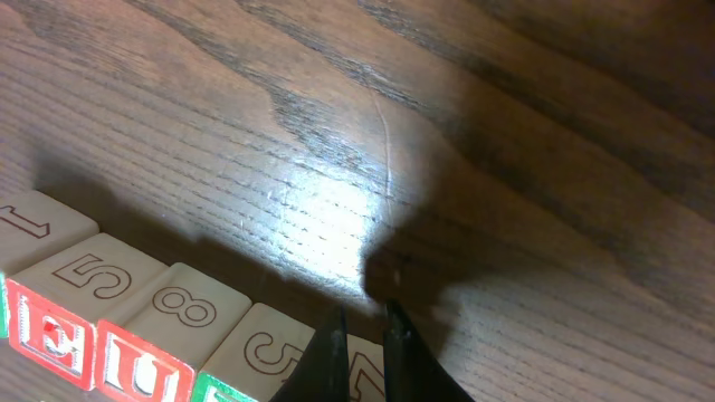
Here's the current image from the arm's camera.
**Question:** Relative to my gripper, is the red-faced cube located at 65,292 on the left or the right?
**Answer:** left

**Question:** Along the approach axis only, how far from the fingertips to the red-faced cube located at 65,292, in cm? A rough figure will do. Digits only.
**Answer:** 1

